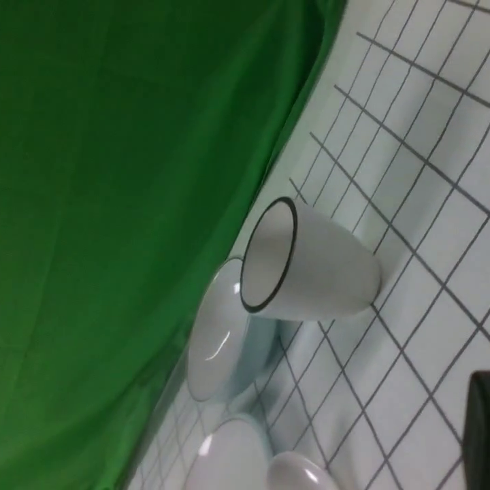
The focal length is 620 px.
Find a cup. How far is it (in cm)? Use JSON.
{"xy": [309, 267], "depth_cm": 36.1}
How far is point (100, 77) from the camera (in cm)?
55.8
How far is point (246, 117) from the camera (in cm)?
60.9
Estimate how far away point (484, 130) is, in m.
0.357
